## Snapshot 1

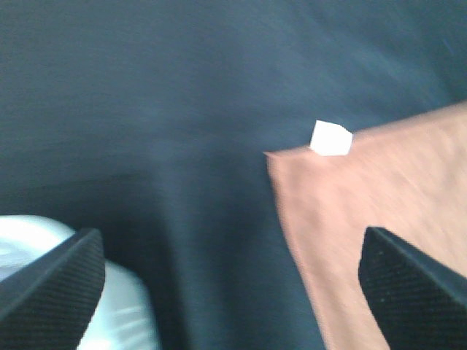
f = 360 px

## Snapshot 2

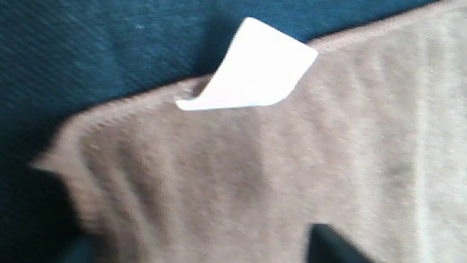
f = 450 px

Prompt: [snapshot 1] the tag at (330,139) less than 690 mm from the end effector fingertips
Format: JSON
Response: {"result": true}

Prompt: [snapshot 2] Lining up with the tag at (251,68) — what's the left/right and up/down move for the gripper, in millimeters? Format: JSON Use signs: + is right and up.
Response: {"right_mm": 15, "up_mm": 46}

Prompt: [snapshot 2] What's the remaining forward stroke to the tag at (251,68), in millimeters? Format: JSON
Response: {"result_mm": 24}

